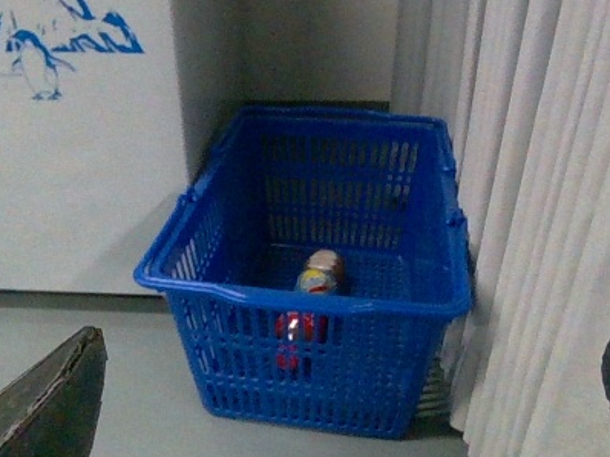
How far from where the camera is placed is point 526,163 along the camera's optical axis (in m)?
0.516

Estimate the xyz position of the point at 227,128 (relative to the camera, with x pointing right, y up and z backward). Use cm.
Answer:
(-11.2, 14.6, -88.0)

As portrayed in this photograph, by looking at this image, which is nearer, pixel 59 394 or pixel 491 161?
pixel 59 394

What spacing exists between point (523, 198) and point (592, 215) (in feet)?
0.352

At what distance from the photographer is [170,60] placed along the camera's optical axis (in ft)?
2.245

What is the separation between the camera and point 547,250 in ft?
1.544

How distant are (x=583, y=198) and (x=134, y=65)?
0.500 metres

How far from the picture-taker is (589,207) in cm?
40.4

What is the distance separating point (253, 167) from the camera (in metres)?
0.928

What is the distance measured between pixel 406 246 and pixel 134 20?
0.539 meters

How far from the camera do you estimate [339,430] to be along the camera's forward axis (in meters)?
0.735

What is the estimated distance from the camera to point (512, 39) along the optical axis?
0.524 meters

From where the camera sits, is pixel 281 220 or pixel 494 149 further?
pixel 281 220

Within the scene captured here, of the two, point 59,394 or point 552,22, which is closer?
point 59,394

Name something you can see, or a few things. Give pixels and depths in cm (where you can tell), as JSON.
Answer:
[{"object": "blue crate", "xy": [299, 296]}, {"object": "drink", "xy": [321, 275], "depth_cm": 88.5}, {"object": "curtain", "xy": [575, 144], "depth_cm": 41.8}]

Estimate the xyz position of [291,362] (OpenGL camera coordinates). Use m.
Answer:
(-0.015, -0.152, -0.695)

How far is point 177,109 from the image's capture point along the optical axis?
0.717 meters

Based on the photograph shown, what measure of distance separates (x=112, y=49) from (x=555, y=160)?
1.584ft
